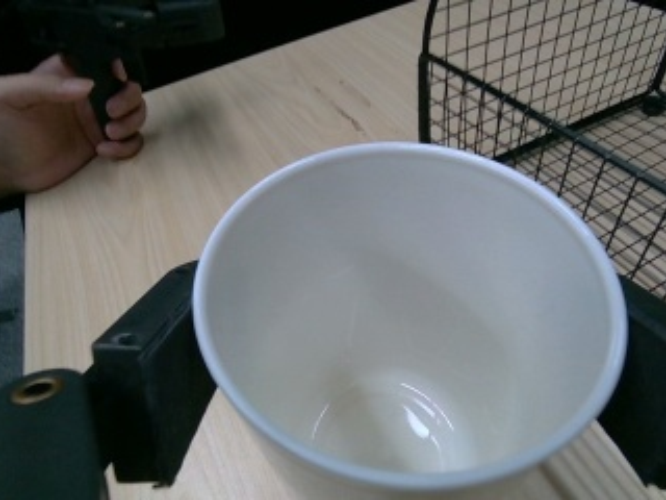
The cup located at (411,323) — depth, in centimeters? roughly 12.0 cm
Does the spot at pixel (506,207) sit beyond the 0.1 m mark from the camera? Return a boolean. false
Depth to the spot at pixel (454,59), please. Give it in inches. roughly 16.8 in
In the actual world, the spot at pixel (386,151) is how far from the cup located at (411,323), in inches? roughly 2.1 in
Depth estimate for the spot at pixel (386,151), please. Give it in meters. roughly 0.086 m
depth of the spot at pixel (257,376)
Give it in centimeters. roughly 8.9 cm
